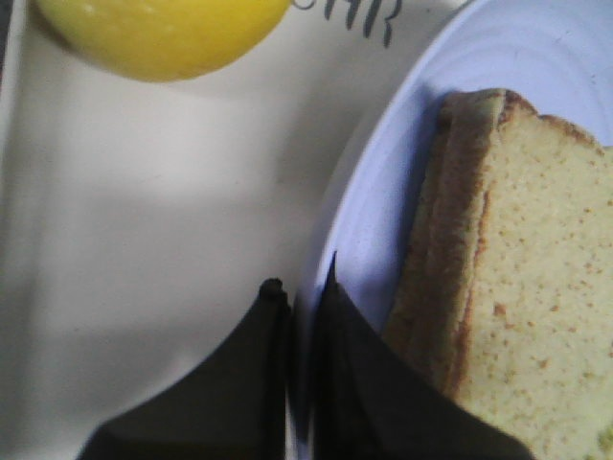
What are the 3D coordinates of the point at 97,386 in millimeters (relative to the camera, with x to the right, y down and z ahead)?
(-61, 51, 137)

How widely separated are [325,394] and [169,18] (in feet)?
0.309

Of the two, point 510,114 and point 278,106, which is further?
point 278,106

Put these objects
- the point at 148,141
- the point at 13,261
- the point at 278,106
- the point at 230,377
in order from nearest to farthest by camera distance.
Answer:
the point at 230,377 < the point at 13,261 < the point at 148,141 < the point at 278,106

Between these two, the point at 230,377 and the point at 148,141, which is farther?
the point at 148,141

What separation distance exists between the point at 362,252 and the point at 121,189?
0.078 m

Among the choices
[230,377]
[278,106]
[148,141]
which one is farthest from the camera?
[278,106]

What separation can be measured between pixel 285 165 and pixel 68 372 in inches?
3.87

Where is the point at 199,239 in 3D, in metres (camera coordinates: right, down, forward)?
(-0.036, 0.010, 0.158)

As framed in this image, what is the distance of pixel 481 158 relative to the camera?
14.7cm

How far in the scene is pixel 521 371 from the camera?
154 mm

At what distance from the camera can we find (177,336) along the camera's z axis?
5.97 inches

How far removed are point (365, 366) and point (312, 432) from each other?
0.038 m

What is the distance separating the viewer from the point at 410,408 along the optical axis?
68 mm

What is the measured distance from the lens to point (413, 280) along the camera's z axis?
15.9 centimetres

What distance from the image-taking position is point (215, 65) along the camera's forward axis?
13.4 centimetres

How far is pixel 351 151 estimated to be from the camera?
118 millimetres

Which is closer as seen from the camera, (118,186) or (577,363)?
(118,186)

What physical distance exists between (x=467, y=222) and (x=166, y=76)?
9.9 cm

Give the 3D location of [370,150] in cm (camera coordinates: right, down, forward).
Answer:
(1.5, -1.4, 11.3)

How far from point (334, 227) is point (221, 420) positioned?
5.8 cm

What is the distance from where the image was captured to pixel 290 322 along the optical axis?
11.7 centimetres

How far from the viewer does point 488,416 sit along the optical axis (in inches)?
5.76
